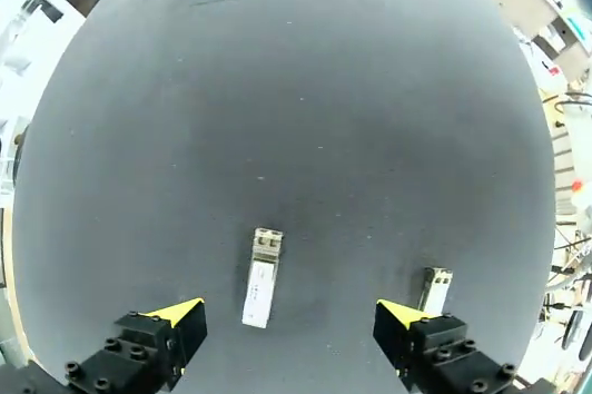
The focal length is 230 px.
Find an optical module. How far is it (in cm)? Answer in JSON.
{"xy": [262, 277], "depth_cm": 12.0}
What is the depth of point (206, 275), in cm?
12.6
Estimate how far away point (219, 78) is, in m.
0.134
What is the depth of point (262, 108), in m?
0.130
